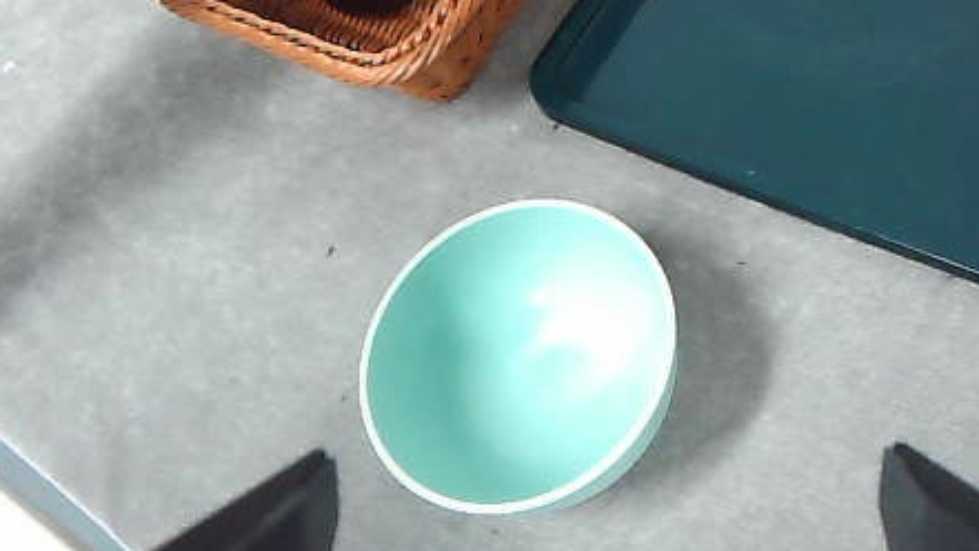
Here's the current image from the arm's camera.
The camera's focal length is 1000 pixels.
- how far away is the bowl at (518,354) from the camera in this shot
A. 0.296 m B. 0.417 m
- B
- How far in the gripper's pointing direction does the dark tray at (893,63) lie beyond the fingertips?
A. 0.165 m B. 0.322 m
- B
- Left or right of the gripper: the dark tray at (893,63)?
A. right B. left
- A
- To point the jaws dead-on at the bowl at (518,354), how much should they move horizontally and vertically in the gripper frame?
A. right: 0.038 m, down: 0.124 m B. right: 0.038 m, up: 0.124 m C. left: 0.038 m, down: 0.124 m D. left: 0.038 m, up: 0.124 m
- C
